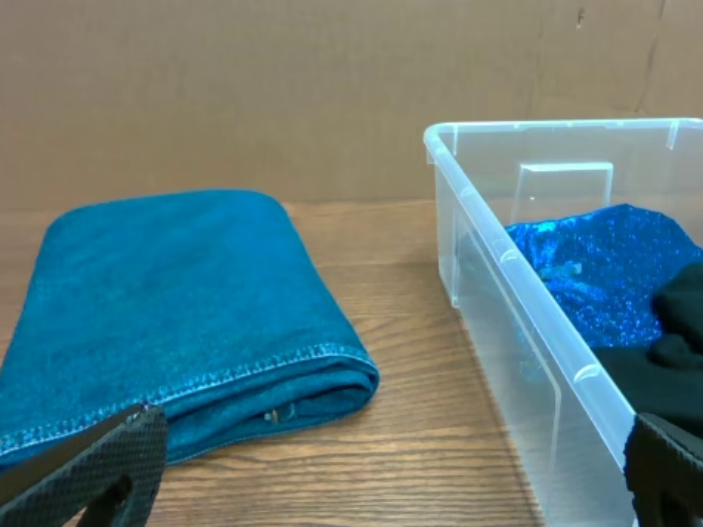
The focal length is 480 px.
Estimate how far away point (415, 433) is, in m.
0.299
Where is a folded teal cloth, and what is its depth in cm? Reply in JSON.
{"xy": [173, 312], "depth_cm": 31.3}
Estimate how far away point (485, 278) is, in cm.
28.7
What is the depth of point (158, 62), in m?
0.518
